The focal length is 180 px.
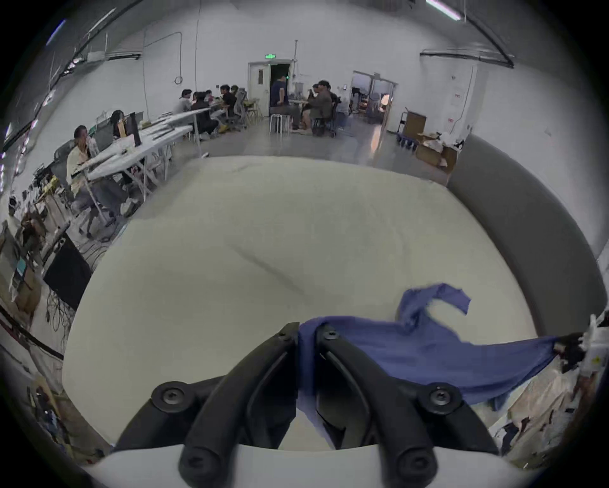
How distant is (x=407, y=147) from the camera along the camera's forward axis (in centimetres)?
433.4

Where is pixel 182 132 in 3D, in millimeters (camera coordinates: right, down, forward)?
(-716, -653, 764)

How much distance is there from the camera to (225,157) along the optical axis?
103.1 cm

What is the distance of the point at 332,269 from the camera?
507 mm

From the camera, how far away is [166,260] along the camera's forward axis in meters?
0.47

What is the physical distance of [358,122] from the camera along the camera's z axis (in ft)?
18.34

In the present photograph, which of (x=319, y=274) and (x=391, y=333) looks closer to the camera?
(x=391, y=333)

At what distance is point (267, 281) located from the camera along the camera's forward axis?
18.16 inches

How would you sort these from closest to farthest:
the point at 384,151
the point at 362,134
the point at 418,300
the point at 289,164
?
the point at 418,300 < the point at 289,164 < the point at 384,151 < the point at 362,134

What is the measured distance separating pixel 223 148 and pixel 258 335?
321.9cm

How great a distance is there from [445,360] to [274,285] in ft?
1.57

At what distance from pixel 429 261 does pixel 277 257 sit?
0.54m

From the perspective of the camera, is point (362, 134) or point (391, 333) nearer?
point (391, 333)

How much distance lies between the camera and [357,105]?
5289mm

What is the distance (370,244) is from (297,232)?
25.2 centimetres

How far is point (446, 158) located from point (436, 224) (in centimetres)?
434.5

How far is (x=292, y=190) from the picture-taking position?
0.78 m

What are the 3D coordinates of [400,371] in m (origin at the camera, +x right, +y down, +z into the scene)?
(0.212, 0.281, 0.298)

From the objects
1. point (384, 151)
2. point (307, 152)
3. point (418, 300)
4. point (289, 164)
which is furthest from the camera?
point (384, 151)

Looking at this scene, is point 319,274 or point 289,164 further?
point 289,164

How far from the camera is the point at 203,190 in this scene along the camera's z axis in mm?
739

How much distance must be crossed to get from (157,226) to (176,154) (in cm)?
308.9

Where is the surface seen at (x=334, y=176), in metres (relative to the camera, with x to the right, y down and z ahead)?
(0.160, -0.371, 0.929)
